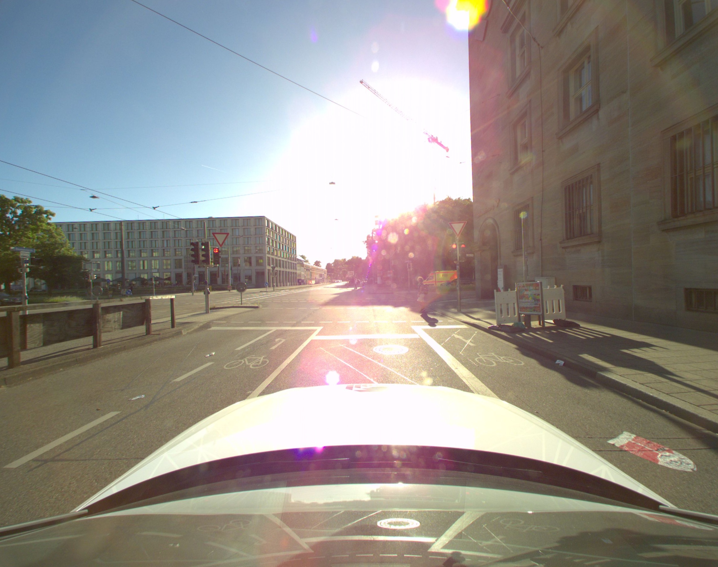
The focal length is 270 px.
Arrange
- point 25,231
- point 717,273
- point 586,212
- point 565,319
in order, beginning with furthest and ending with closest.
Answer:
1. point 25,231
2. point 586,212
3. point 565,319
4. point 717,273

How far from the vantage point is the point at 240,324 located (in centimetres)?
1012

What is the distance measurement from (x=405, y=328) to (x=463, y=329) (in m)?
1.81

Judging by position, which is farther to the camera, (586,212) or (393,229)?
(393,229)

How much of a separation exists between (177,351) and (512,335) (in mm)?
7980

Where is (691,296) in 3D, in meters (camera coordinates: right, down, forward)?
(7.73, 0.35, 6.35)

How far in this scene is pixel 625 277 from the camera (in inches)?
303

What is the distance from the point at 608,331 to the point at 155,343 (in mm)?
11290

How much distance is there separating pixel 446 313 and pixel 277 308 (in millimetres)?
9579

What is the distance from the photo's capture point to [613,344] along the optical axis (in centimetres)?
532

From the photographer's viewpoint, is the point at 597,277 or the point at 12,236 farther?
the point at 12,236

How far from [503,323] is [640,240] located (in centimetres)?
420

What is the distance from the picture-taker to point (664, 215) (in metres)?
6.65

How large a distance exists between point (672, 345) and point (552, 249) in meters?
6.49

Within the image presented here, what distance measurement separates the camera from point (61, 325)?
17.7ft

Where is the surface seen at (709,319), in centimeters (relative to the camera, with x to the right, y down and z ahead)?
(750, 80, 584)

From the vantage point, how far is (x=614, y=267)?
804cm

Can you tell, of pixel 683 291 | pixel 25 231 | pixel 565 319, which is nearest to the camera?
pixel 683 291

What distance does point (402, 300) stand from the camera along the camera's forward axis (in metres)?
21.0

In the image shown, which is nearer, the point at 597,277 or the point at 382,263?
the point at 597,277

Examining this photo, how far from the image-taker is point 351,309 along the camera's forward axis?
1472cm

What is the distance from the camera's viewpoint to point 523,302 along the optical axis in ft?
24.7

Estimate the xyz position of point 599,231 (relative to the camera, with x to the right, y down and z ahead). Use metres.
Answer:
(7.46, -1.57, 8.52)
